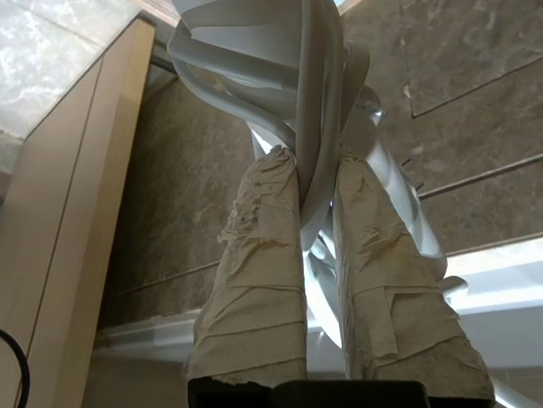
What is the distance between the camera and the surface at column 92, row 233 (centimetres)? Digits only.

69.1

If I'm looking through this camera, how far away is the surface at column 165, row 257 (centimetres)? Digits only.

72.3

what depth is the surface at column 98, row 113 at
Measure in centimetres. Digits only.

85.6

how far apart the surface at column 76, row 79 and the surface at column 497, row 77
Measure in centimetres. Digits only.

98.8

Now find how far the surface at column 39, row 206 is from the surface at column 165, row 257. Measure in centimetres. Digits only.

39.1

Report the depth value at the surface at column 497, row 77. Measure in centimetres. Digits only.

37.6

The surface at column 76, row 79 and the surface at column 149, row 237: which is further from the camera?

surface at column 76, row 79

